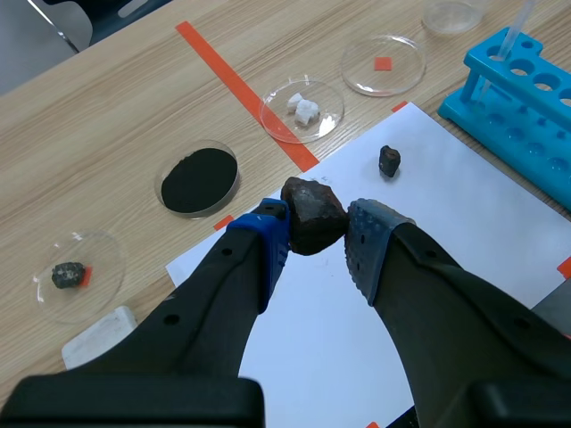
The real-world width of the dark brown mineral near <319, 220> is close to 21 mm.
